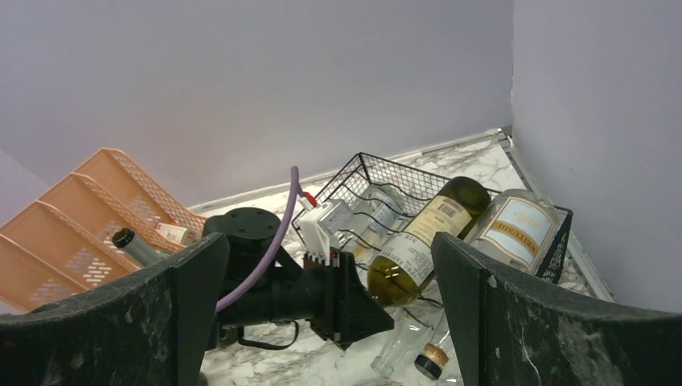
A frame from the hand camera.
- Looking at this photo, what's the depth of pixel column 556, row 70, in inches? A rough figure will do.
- 22 inches
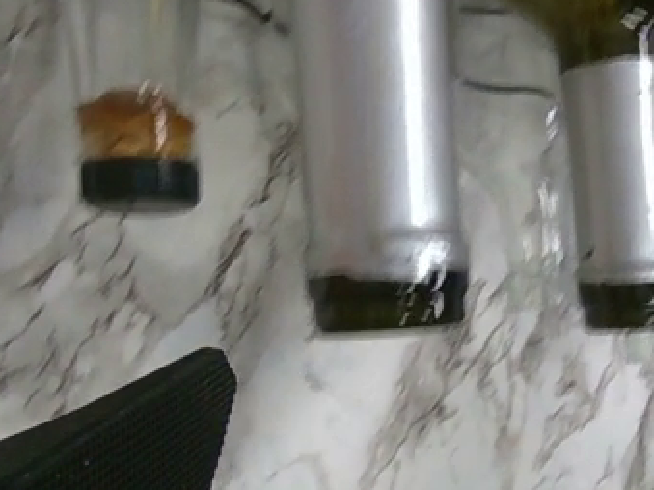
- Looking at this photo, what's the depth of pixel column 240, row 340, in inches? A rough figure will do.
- 12 inches
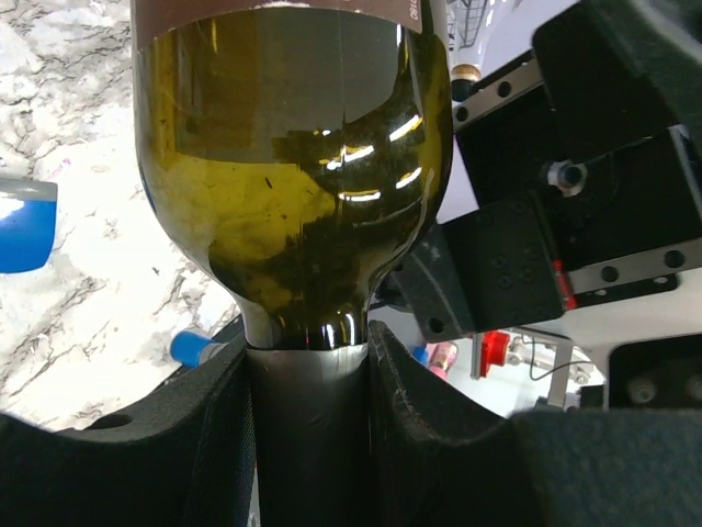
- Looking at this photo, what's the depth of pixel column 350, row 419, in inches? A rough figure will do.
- 4 inches
